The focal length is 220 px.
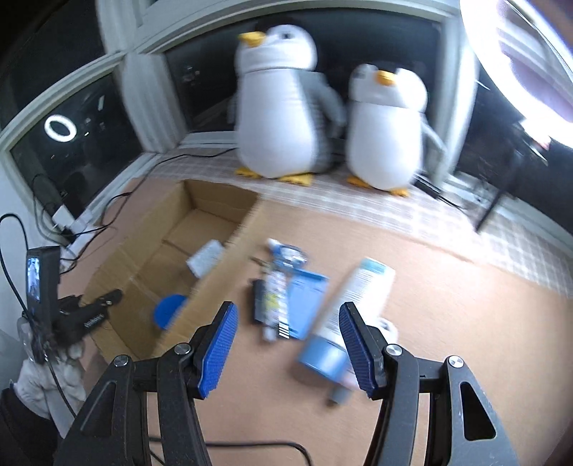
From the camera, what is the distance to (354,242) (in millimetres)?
283

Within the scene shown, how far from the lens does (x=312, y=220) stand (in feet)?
1.03

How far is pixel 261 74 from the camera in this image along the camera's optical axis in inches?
9.92

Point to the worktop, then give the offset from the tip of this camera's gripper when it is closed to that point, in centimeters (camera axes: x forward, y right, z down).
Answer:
(448, 323), offset (6.9, 18.7, 5.0)

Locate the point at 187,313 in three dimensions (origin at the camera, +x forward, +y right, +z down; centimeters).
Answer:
(18.8, -9.4, 6.1)

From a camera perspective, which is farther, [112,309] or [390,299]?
[112,309]

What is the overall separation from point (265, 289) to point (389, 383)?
0.20 meters

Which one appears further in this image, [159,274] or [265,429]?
[159,274]

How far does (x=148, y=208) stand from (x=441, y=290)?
532mm

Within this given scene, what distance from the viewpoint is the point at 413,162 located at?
0.916ft

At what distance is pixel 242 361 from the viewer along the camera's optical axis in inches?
8.17

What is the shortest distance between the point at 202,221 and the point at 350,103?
0.986ft

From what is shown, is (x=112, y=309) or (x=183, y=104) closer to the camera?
(x=112, y=309)

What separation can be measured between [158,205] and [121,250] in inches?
3.50

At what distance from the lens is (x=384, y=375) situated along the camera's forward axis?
0.06 metres

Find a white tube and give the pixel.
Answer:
(355, 301)

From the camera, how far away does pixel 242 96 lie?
0.30m

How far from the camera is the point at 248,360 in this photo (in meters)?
0.21

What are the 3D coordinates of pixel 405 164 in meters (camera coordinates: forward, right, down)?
(0.281, 0.178, -0.127)
